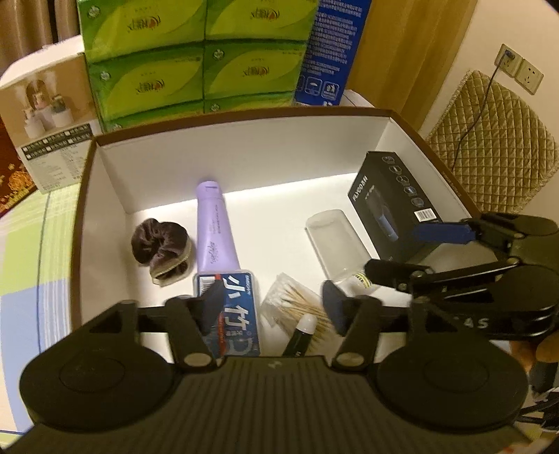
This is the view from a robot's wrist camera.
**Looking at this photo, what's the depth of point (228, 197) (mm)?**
308

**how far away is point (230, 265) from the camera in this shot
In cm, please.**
24.9

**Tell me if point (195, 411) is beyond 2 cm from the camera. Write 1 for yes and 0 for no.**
1

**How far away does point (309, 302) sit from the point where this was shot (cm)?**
23.3

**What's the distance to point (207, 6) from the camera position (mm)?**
189

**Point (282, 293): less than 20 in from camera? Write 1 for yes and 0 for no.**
1

